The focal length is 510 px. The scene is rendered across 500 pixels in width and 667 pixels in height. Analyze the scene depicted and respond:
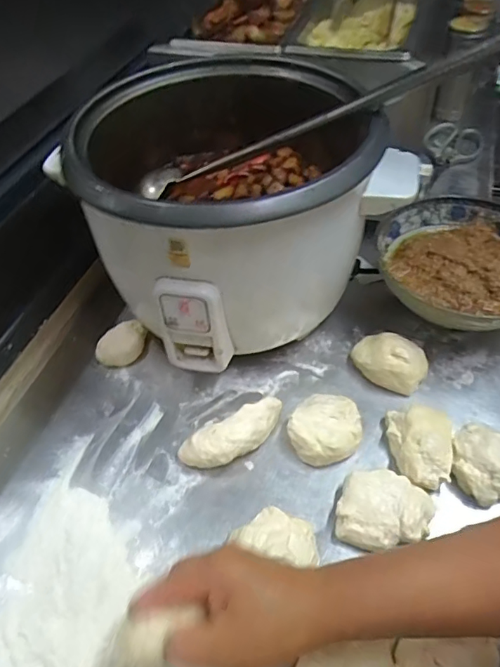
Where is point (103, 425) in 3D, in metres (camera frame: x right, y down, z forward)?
(-0.164, 0.102, 0.572)

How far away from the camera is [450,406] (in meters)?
0.574

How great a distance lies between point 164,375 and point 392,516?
11.88 inches

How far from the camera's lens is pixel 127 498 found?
512 millimetres

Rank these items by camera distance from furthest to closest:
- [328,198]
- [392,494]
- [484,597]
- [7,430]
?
1. [7,430]
2. [392,494]
3. [328,198]
4. [484,597]

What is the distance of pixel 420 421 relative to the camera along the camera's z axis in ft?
1.698

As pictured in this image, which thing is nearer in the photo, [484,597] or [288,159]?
[484,597]

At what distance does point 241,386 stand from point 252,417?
7.3 cm

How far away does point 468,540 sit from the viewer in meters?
0.325

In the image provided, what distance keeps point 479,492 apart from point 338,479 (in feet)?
0.433

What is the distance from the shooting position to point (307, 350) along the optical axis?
63.2 cm

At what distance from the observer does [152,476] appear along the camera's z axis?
527 mm

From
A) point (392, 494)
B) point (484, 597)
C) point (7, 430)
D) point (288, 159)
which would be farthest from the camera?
point (288, 159)

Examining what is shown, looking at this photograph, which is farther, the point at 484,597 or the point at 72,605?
the point at 72,605

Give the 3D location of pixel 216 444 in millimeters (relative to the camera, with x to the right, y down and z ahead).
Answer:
(-33, 110, 510)

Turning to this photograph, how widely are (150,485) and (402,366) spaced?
11.74 inches

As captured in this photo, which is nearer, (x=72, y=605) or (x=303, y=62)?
(x=72, y=605)

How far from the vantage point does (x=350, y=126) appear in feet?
1.747

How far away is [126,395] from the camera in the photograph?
59.6 cm

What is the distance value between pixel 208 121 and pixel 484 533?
1.809ft

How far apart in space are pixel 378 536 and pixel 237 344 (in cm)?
24.7

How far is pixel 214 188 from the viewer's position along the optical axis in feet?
2.102

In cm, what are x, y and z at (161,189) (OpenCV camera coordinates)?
(-10.1, -16.6, 58.8)
